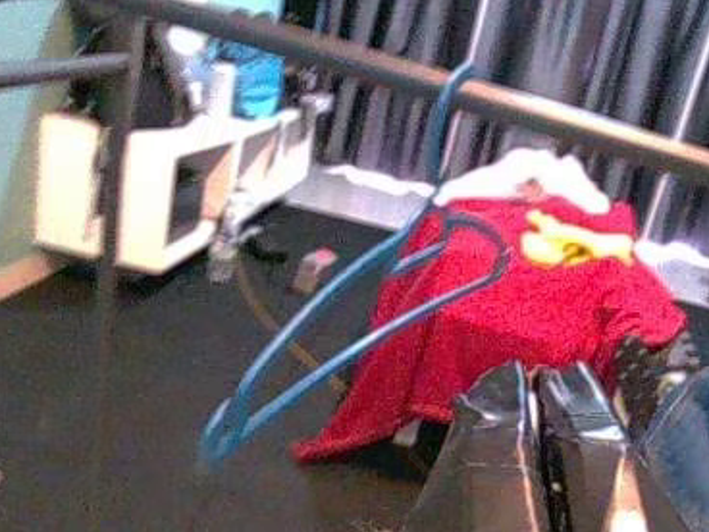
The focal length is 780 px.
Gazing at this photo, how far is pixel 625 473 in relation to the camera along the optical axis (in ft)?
0.229

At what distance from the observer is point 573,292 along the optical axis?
5.199ft

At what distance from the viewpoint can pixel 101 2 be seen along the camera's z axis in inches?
19.26

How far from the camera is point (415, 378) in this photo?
1542mm

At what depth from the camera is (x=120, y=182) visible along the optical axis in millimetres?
845

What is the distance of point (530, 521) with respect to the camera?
7.0 centimetres

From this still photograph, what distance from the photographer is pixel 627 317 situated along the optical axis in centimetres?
148.7

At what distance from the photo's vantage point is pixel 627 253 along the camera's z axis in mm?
1716

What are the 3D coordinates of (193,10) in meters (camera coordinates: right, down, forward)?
(-0.093, -0.150, 0.478)

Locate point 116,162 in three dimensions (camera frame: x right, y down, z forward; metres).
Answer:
(-0.242, -0.105, 0.838)

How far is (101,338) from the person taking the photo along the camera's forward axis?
2.808 feet
